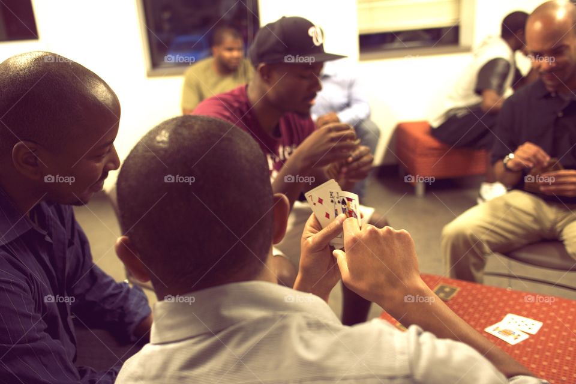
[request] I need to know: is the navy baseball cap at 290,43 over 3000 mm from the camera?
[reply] No
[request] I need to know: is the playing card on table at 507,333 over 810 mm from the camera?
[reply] Yes
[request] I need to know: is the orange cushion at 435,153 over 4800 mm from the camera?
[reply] No
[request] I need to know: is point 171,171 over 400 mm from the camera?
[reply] Yes
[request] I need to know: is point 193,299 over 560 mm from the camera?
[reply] Yes
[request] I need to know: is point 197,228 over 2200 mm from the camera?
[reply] No
